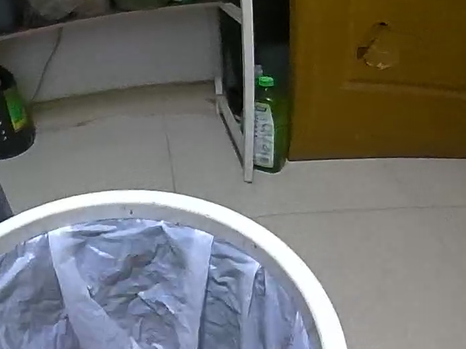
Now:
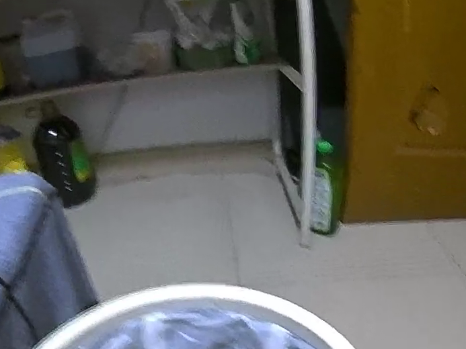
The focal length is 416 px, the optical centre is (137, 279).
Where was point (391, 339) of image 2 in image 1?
[343, 274]
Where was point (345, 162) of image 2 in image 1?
[289, 97]
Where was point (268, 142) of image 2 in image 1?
[210, 82]
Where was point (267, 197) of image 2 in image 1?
[209, 136]
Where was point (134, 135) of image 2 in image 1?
[71, 80]
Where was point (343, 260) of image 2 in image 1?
[290, 196]
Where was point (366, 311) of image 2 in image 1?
[315, 246]
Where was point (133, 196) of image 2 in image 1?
[71, 142]
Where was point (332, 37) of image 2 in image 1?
out of view
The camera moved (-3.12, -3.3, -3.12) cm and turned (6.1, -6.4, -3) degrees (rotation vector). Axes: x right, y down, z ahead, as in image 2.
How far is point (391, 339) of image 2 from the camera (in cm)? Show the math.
Match in image 1: (343, 274)
Lens distortion: too large to triangulate
Depth: about 69.9 cm
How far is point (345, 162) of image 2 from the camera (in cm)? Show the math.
Match in image 1: (289, 97)
Lens distortion: too large to triangulate
Depth: about 89.8 cm
